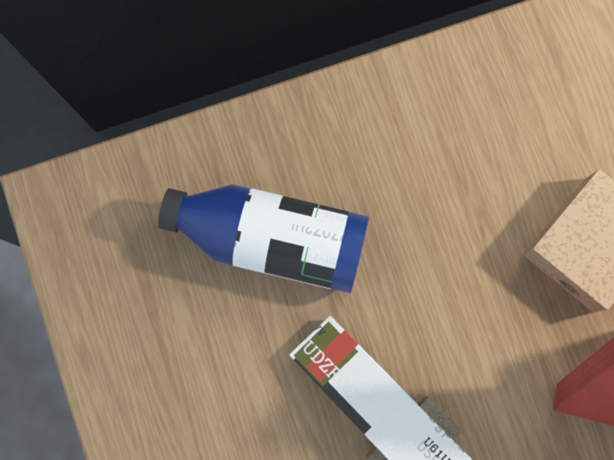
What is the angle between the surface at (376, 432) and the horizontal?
14 degrees

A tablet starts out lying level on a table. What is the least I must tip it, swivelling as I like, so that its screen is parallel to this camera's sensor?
8 degrees

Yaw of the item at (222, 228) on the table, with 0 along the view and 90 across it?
72 degrees

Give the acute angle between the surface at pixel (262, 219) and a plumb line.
79 degrees

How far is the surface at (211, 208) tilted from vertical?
59 degrees

